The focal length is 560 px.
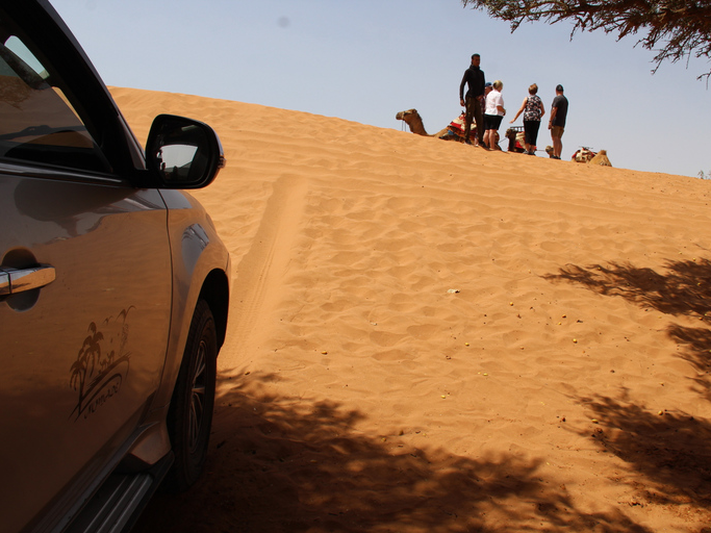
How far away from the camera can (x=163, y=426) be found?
2.09m

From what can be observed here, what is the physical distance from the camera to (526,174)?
432 inches

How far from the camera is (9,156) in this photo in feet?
4.40

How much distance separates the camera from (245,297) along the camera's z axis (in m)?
5.79

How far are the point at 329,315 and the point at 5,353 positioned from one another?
14.1ft

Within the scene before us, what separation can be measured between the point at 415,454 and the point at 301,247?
13.4 ft

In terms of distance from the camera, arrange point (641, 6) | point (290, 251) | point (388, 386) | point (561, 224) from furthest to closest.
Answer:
point (561, 224) → point (290, 251) → point (641, 6) → point (388, 386)

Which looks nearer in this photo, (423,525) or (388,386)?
(423,525)

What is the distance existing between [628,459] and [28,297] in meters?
3.40

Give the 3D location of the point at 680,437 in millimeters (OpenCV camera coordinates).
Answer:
(2175, 1146, 3706)

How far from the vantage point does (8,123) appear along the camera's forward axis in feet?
4.63

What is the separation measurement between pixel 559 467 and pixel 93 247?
2821 mm

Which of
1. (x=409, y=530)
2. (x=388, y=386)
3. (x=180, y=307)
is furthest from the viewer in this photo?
(x=388, y=386)

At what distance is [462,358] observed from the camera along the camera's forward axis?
4752 millimetres

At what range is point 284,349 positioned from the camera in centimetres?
468

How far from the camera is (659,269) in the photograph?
7343 millimetres

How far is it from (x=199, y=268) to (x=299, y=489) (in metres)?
1.29

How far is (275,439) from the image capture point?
3309 millimetres

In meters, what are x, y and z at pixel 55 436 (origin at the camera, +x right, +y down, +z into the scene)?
(-0.69, 0.39, 1.29)

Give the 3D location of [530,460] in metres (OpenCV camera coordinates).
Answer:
(1.03, 1.14, 3.27)

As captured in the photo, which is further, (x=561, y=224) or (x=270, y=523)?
(x=561, y=224)

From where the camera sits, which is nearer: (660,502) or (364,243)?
(660,502)

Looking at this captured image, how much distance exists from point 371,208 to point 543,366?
4.33 metres
